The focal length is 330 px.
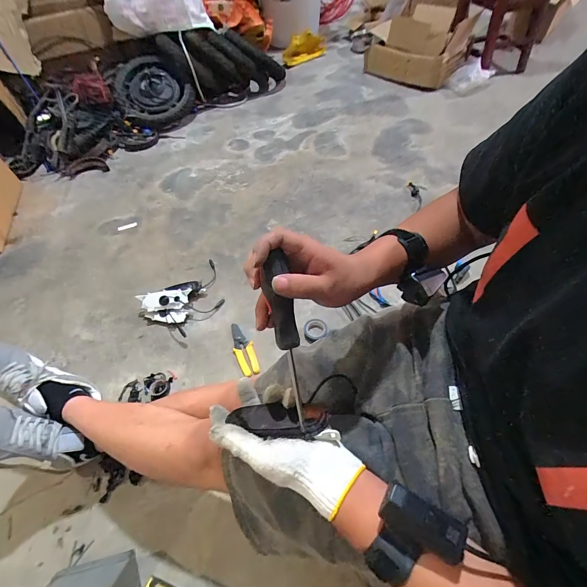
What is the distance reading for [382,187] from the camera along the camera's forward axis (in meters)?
1.230

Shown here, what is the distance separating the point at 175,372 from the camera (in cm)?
84.1

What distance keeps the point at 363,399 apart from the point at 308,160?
118.0 cm

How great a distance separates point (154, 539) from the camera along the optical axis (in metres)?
0.636

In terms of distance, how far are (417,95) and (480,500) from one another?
2.009m

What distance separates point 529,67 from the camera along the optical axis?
1.735 metres

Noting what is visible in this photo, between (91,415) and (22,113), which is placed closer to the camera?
(91,415)

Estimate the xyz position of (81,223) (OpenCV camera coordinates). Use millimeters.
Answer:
(-763, -252, 1168)

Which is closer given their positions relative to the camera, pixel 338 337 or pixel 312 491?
pixel 312 491

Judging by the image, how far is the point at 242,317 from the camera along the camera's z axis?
92.1 centimetres

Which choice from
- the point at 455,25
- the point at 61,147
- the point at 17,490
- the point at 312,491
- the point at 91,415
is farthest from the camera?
the point at 455,25

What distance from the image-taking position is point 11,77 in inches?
57.77

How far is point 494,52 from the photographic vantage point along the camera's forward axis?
1.655m

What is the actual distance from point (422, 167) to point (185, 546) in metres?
1.393

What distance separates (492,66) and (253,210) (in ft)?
5.051

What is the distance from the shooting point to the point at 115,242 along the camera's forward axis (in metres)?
1.103

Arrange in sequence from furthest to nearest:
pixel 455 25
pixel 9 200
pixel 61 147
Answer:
1. pixel 455 25
2. pixel 61 147
3. pixel 9 200

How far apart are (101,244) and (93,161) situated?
0.583 m

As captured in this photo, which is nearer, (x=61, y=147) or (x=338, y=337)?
(x=338, y=337)

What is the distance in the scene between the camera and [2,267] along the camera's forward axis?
1.037 meters

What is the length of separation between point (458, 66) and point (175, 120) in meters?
1.483

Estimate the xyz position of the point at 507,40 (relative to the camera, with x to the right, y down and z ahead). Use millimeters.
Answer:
(1093, -1292, 1660)

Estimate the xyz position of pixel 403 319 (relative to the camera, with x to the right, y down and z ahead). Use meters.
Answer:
(0.159, 0.038, 0.471)
